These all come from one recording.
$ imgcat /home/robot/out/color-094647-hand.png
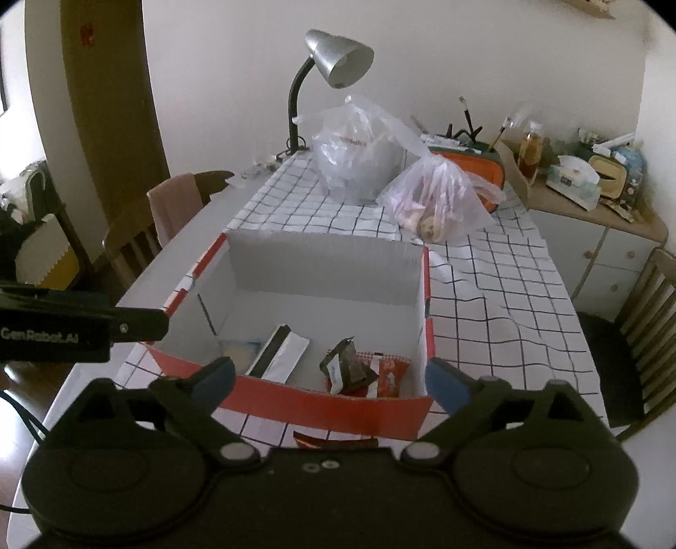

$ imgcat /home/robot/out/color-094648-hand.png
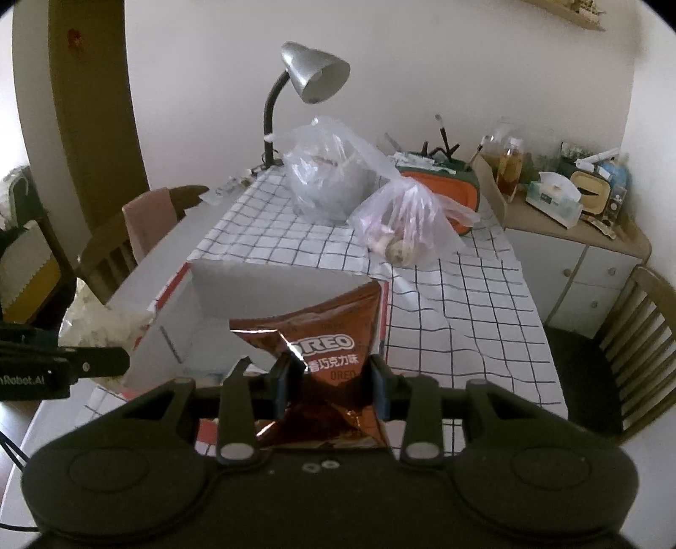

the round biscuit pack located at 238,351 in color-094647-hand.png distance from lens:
38.0 cm
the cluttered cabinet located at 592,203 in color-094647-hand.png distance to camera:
64.1 cm
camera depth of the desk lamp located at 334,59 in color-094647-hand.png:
56.2 cm
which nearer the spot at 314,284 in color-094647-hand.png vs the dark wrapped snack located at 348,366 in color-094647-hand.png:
the dark wrapped snack located at 348,366 in color-094647-hand.png
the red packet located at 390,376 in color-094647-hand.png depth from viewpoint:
33.0 cm
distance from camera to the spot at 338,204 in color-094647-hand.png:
68.9 cm
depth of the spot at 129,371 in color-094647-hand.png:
37.1 cm
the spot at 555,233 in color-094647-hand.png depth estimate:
67.8 cm
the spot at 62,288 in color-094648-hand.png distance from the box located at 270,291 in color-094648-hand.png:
193.7 cm
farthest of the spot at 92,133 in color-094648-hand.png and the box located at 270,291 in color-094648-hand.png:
the spot at 92,133 in color-094648-hand.png
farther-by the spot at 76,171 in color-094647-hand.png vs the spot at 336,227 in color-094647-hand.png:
82.1 cm
